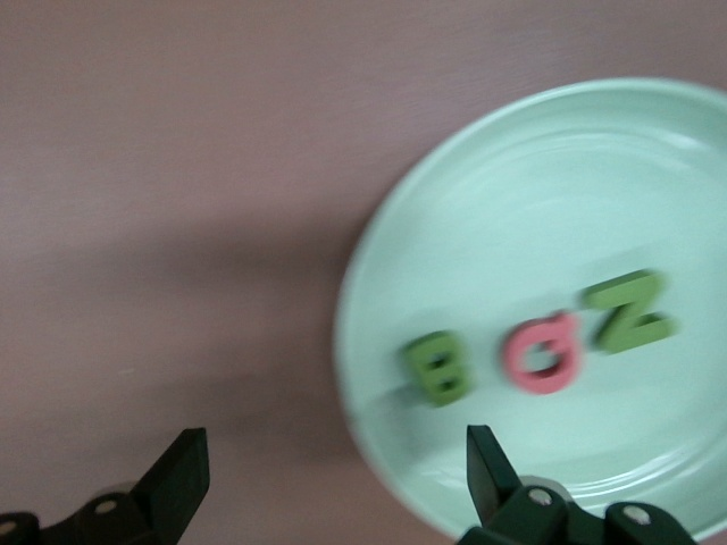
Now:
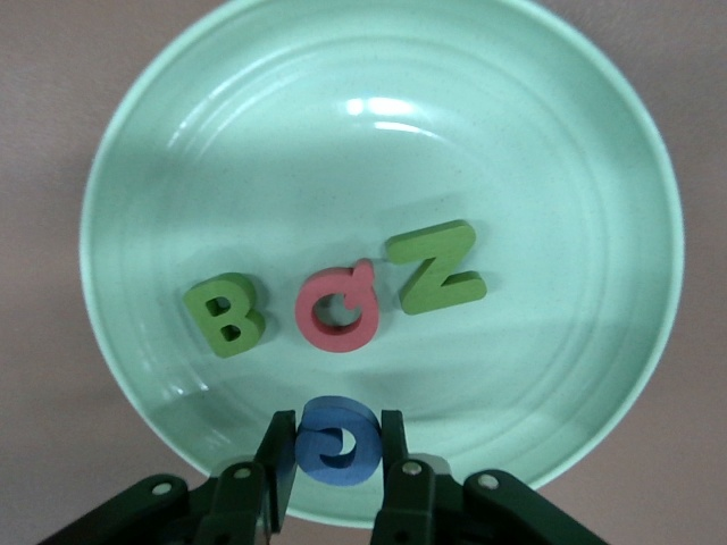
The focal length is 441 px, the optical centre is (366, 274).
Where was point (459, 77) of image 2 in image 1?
[645, 153]
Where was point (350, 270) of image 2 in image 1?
[549, 321]
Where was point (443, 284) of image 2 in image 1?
[633, 326]
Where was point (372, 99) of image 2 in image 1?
[571, 175]
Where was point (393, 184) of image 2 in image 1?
[588, 243]
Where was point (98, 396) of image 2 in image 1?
[305, 455]
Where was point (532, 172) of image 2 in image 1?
[710, 222]
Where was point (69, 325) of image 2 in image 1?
[287, 388]
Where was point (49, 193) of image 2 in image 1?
[283, 273]
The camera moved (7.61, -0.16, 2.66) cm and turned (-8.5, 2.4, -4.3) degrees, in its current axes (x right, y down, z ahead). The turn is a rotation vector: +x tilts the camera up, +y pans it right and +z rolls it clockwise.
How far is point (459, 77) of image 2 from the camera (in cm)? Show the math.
In image 1: (645, 153)
Lens distortion: small
Corrected for the turn = (645, 153) rotated by (8.5, -2.4, 4.3) degrees = (644, 105)
Shift in x = 644 - 459 = 185 px
Pixels from centre = 644 - 366 = 278 px
Depth = (focal length * move right - pixels from centre * move ahead) / shift = (441 * 7.61 - 278 * 2.66) / 185 = (3356.01 - 739.48) / 185 = 2616.53 / 185 = 14.1 cm
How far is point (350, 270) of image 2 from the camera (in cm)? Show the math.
In image 1: (549, 321)
Lens distortion: small
Corrected for the turn = (549, 321) rotated by (8.5, -2.4, 4.3) degrees = (525, 268)
Shift in x = 525 - 350 = 175 px
Pixels from centre = 525 - 366 = 159 px
Depth = (focal length * move right - pixels from centre * move ahead) / shift = (441 * 7.61 - 159 * 2.66) / 175 = (3356.01 - 422.94) / 175 = 2933.07 / 175 = 16.8 cm
